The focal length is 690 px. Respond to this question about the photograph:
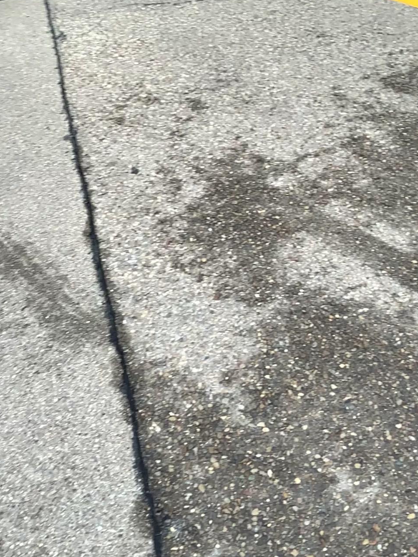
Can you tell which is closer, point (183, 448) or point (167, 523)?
point (167, 523)

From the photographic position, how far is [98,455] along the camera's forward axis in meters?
1.69

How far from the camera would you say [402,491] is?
1539 millimetres

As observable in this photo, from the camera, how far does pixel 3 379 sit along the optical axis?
189 cm

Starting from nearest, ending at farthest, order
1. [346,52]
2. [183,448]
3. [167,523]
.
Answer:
[167,523], [183,448], [346,52]

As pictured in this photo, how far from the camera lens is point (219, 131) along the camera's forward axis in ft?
8.97

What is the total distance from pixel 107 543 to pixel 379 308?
3.07 feet

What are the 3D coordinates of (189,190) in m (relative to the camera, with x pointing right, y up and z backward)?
(-0.07, 0.31, -2.45)

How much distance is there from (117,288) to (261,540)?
888mm

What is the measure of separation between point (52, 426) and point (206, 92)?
174 cm

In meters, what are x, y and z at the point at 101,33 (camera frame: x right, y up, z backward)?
(-0.56, 1.28, -3.56)

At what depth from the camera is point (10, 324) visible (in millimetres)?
2046

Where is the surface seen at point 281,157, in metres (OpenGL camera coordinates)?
(0.27, 0.45, -2.56)

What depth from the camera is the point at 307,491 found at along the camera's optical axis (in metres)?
1.56

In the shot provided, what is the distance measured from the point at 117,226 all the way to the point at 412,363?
3.49ft

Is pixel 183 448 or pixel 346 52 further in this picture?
pixel 346 52

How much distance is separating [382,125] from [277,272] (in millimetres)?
954

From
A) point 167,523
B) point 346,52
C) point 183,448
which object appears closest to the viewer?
point 167,523

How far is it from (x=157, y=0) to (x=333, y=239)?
91.4 inches

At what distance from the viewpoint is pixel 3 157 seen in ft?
8.95

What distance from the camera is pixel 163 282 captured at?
211 centimetres

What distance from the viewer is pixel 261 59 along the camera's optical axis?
10.5 ft
